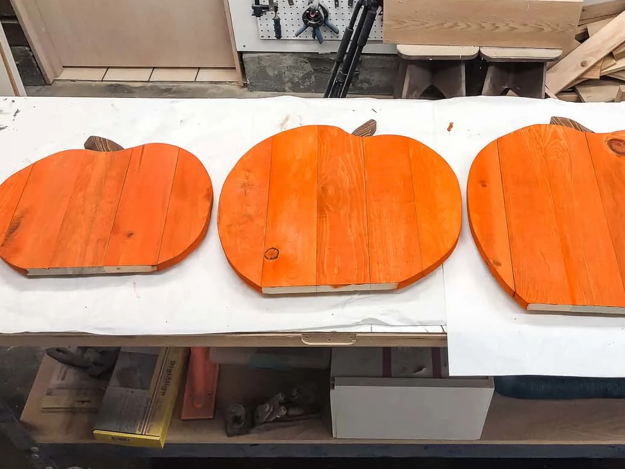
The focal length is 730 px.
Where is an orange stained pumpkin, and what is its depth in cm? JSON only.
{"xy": [610, 224], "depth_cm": 125.9}
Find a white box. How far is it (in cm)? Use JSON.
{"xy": [404, 396], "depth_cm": 139.5}
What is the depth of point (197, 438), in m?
1.492
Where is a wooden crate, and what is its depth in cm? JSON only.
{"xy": [484, 19], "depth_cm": 207.0}
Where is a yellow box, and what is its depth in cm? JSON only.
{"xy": [140, 397], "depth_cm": 150.9}
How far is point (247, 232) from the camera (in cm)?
123.9
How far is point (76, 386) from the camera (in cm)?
156.4
